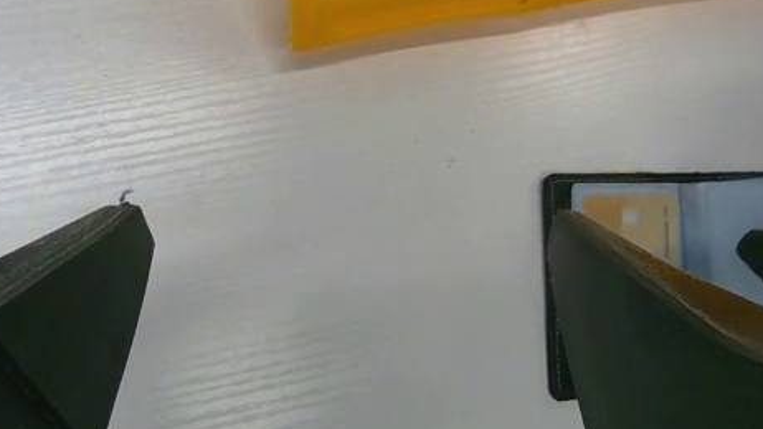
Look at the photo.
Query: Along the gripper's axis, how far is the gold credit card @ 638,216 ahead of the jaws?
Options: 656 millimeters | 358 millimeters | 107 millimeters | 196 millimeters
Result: 107 millimeters
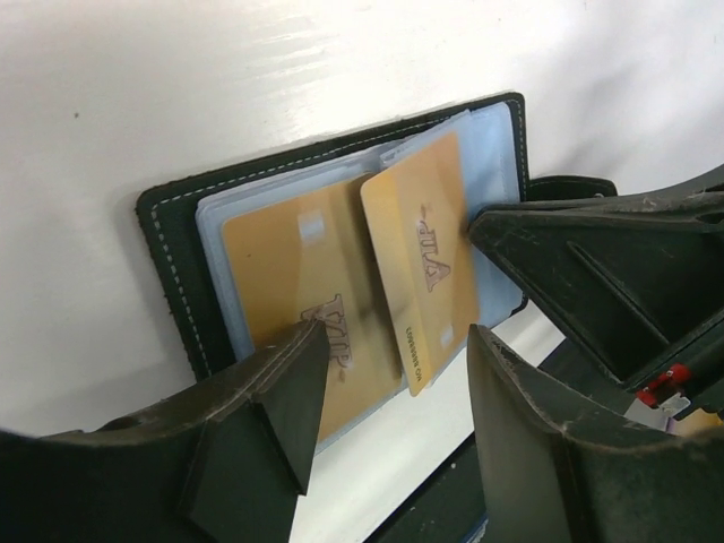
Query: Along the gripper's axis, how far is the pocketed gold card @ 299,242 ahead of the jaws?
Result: 17 millimeters.
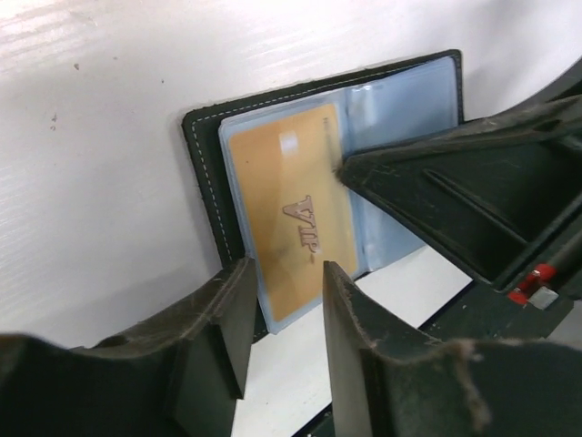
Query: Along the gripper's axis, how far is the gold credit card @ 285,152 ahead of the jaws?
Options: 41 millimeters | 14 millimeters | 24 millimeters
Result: 41 millimeters
